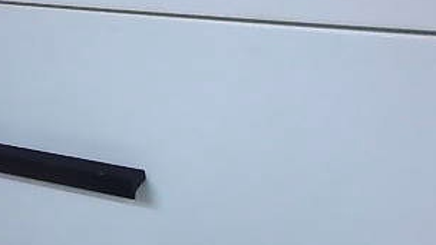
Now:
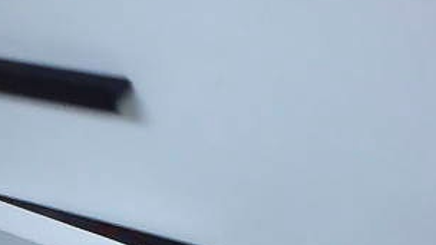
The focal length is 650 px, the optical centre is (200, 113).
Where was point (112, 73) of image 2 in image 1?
[130, 166]
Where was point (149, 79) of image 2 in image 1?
[162, 172]
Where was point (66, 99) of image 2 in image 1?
[92, 187]
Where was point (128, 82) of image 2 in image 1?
[143, 173]
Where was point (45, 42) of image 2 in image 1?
[76, 140]
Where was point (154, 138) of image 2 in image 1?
[162, 220]
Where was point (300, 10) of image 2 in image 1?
[282, 126]
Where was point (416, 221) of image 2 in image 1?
out of view
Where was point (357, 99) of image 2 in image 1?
[327, 194]
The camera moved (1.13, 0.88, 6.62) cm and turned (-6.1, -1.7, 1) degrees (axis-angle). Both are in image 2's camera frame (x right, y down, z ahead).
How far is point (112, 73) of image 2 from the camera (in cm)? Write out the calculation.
Match in image 1: (130, 166)
Lens distortion: small
With the camera's turn undone = (130, 166) rotated by (6.1, 1.7, -1) degrees = (150, 98)
Disparity in x = 150 - 112 = 38 px
Pixels from centre = 150 - 200 = -50 px
Depth = (focal length × move right - pixels from centre × move ahead) / disparity = (650 × 1.13 - (-50) × 6.62) / 38 = (734.5 - (-331)) / 38 = 1065.5 / 38 = 28.0 cm
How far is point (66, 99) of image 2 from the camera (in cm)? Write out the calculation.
Match in image 1: (92, 187)
Lens distortion: small
With the camera's turn undone = (92, 187) rotated by (6.1, 1.7, -1) degrees = (113, 119)
Disparity in x = 113 - 66 = 47 px
Pixels from centre = 113 - 200 = -87 px
Depth = (focal length × move right - pixels from centre × move ahead) / disparity = (650 × 1.13 - (-87) × 6.62) / 47 = (734.5 - (-575.94)) / 47 = 1310.44 / 47 = 27.9 cm
